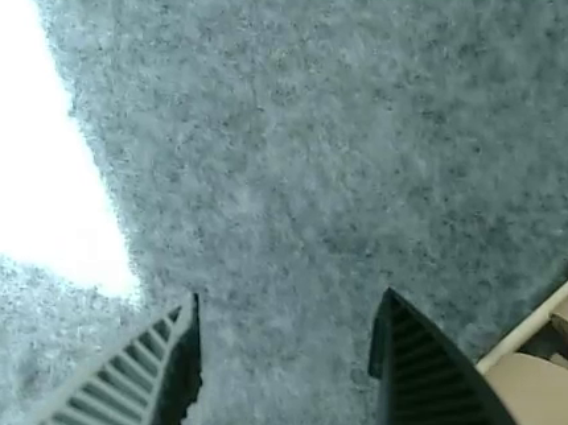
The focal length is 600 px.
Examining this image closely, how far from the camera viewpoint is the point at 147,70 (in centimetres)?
20.3

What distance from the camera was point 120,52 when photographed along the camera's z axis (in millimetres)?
203

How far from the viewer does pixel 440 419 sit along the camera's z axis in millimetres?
93

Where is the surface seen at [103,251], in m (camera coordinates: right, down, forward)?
(-0.060, 0.013, 0.198)

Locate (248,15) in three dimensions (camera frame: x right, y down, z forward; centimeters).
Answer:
(-1.2, -6.7, 20.6)

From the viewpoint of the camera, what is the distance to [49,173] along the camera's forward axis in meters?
0.199

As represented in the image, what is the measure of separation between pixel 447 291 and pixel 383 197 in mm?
38

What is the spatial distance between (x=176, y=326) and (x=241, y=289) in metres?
0.081

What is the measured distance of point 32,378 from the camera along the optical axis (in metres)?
0.194

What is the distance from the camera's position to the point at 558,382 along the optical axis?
165mm

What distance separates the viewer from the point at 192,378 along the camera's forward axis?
0.117 meters

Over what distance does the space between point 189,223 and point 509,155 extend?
110mm

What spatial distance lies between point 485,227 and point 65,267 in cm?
14.2

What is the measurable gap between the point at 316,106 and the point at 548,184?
0.270ft

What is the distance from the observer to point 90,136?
20.1 centimetres

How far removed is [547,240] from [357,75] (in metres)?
0.084

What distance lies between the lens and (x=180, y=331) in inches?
4.57

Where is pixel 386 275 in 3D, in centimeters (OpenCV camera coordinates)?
(3.4, 2.1, 20.1)
